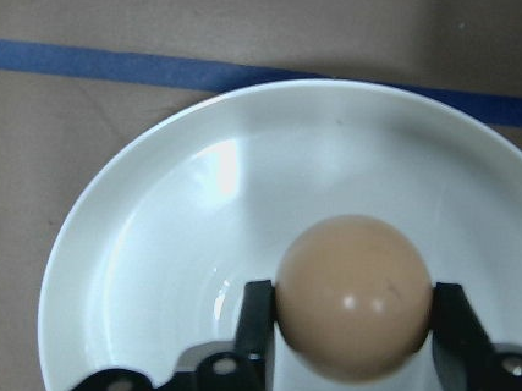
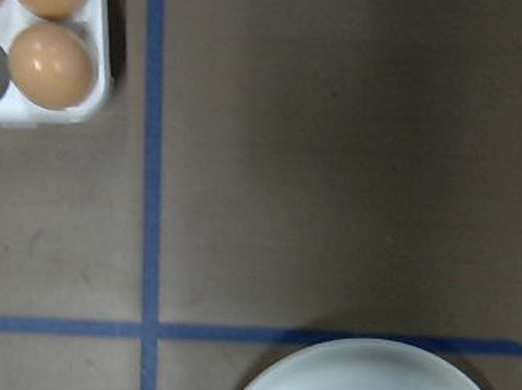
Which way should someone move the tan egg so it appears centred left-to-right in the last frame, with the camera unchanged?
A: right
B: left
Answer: A
